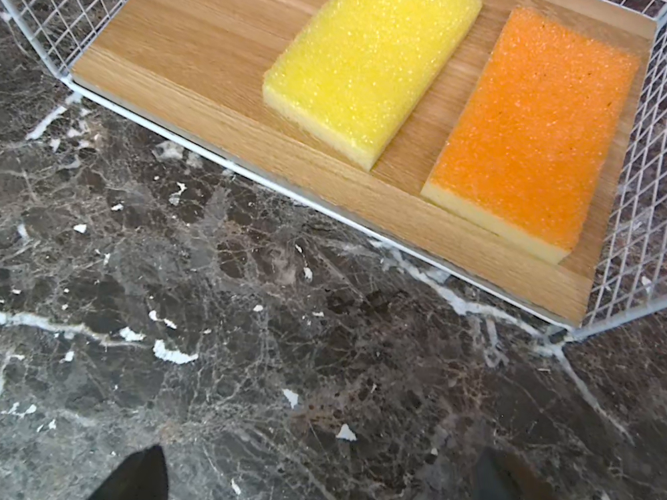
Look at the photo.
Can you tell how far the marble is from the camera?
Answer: Roughly 22 centimeters.
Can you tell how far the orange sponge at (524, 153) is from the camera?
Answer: Roughly 22 centimeters.
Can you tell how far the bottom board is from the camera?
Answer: Roughly 26 centimeters.
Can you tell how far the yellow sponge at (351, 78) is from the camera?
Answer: Roughly 23 centimeters.
